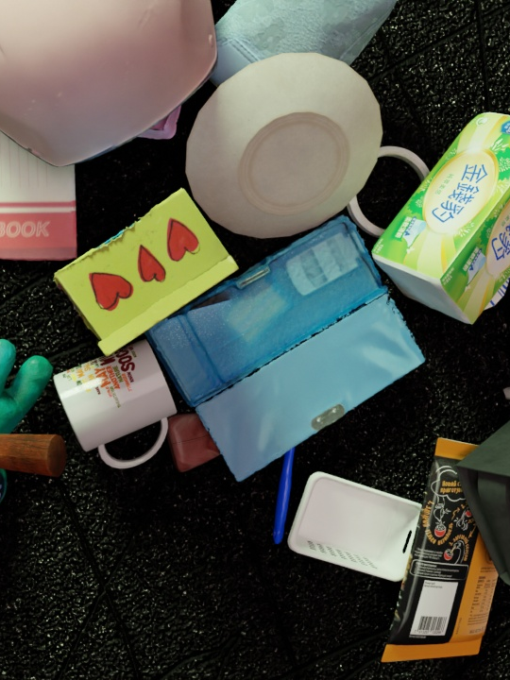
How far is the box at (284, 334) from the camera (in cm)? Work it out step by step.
Opposite edges: (180, 396), (378, 270)
True size ≈ 22.9 cm
Size in pixels = √((378 - 180)² + (396 - 270)²) = 235 px
Focal length ≈ 870 px
Depth = focal length · true size / size in pixels = 870 · 22.9 / 235 = 84.8 cm
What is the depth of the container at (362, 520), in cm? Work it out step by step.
Opposite edges: (297, 510), (411, 543)
True size ≈ 12.0 cm
Size in pixels = √((411 - 297)² + (543 - 510)²) = 119 px
Depth = focal length · true size / size in pixels = 870 · 12.0 / 119 = 87.7 cm
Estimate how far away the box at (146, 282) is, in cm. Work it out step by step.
Opposite edges: (80, 315), (211, 227)
True size ≈ 13.2 cm
Size in pixels = √((211 - 80)² + (315 - 227)²) = 158 px
Depth = focal length · true size / size in pixels = 870 · 13.2 / 158 = 72.7 cm
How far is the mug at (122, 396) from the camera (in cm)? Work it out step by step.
Opposite edges: (96, 358), (140, 464)
True size ≈ 10.6 cm
Size in pixels = √((140 - 96)² + (464 - 358)²) = 115 px
Depth = focal length · true size / size in pixels = 870 · 10.6 / 115 = 80.2 cm
